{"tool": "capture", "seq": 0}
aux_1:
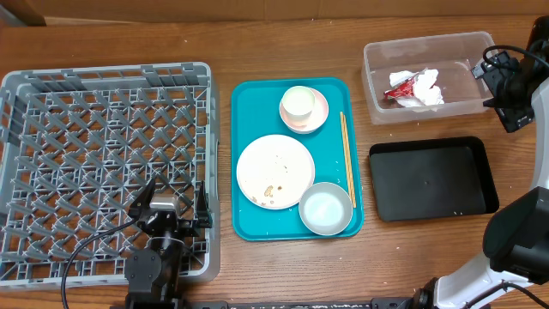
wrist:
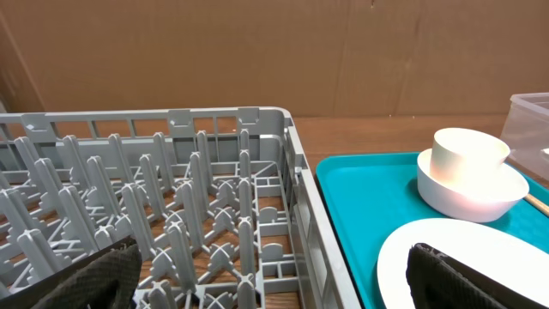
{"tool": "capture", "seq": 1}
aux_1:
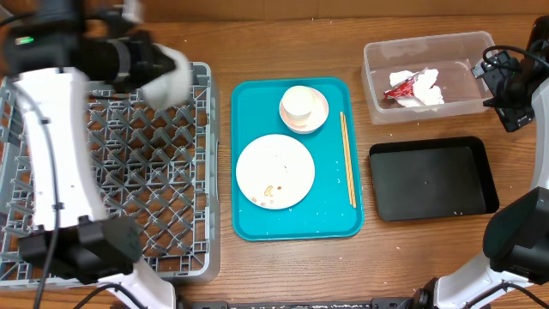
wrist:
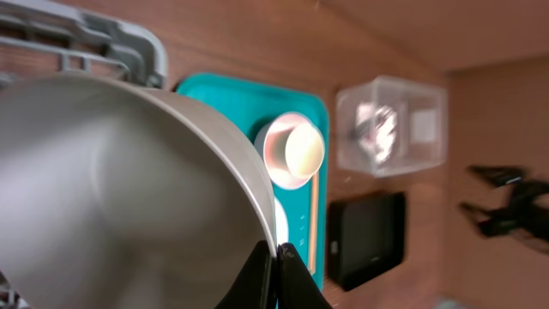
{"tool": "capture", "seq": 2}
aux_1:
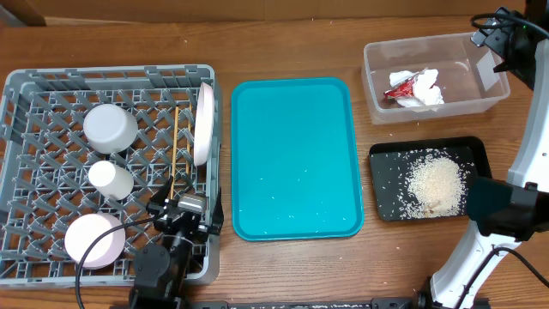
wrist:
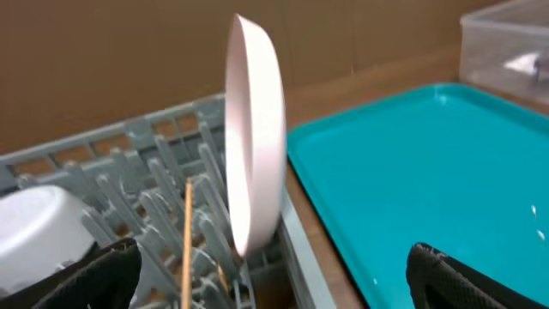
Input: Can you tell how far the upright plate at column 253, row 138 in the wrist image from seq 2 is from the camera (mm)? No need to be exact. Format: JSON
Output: {"result_mm": 145}
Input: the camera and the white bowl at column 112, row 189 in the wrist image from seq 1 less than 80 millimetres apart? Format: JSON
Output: {"result": false}
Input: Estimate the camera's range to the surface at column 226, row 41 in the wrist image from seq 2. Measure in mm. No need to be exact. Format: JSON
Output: {"result_mm": 524}
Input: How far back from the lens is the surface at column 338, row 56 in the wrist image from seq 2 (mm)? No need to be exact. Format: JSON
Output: {"result_mm": 591}
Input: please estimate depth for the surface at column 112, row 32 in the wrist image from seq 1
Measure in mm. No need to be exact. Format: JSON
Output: {"result_mm": 251}
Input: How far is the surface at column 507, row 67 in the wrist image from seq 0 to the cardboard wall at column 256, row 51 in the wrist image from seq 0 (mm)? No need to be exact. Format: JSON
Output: {"result_mm": 540}
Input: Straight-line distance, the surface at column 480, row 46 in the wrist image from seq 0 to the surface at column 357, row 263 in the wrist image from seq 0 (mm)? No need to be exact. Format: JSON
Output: {"result_mm": 553}
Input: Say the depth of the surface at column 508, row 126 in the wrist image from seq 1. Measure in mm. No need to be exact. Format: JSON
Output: {"result_mm": 830}
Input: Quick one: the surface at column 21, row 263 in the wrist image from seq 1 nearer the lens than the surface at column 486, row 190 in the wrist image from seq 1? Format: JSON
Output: {"result": true}
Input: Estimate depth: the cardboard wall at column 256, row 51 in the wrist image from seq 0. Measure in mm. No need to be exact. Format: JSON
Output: {"result_mm": 547}
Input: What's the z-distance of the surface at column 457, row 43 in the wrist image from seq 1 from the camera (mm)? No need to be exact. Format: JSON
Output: {"result_mm": 704}
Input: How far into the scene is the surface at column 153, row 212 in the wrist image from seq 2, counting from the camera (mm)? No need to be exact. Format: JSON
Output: {"result_mm": 243}
